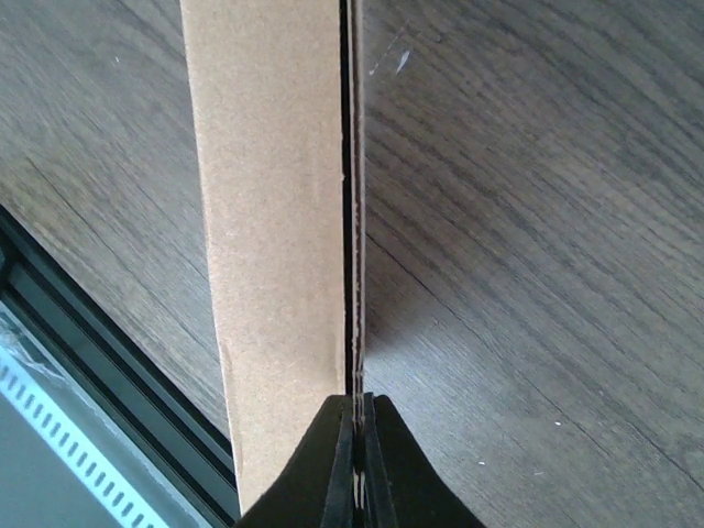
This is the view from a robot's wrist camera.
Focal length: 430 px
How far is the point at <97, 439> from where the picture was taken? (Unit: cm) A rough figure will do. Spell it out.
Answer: Thirty-four centimetres.
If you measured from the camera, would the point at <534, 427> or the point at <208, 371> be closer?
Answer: The point at <534, 427>.
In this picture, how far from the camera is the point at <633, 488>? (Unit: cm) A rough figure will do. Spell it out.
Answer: Twenty-two centimetres.
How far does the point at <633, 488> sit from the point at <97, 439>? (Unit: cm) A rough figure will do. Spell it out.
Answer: Thirty-seven centimetres.
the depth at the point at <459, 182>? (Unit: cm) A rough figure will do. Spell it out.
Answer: Twenty-three centimetres.
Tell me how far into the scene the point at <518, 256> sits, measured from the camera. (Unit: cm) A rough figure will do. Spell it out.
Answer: Twenty-two centimetres.
